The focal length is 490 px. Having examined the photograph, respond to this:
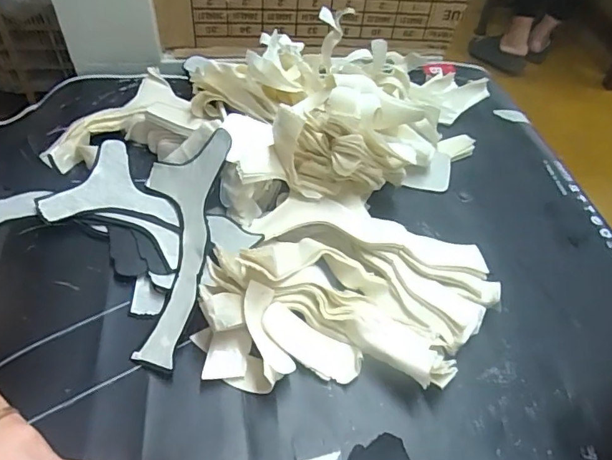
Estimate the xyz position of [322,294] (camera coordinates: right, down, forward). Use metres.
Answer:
(0.012, 0.047, 0.346)

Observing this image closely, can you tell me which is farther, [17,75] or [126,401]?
[17,75]

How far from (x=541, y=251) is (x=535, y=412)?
0.150 meters

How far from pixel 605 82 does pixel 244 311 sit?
1.907 meters

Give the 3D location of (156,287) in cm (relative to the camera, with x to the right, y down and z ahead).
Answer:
(-11.3, 4.4, 36.9)

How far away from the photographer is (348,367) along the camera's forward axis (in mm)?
332

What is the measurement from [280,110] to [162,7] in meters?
0.281

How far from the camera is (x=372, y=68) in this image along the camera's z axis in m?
0.415

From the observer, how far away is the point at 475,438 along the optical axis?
0.312 metres

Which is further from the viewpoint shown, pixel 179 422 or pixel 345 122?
pixel 345 122

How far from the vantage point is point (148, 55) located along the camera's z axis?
0.559 metres

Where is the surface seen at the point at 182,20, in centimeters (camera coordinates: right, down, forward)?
(-14.1, -23.9, 56.5)

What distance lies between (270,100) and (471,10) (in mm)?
1761

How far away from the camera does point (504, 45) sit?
69.99 inches

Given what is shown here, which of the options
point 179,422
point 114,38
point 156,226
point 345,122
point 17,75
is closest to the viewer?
point 179,422

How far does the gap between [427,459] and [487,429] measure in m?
0.048

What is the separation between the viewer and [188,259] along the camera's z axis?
374 millimetres

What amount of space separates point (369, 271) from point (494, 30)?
173.2 centimetres

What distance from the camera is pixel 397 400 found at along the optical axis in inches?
12.95

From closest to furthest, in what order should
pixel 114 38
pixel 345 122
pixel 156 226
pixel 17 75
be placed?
pixel 345 122 → pixel 156 226 → pixel 114 38 → pixel 17 75

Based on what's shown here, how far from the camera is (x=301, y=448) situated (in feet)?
0.986

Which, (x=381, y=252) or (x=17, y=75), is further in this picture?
(x=17, y=75)

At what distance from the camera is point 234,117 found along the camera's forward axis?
0.426m
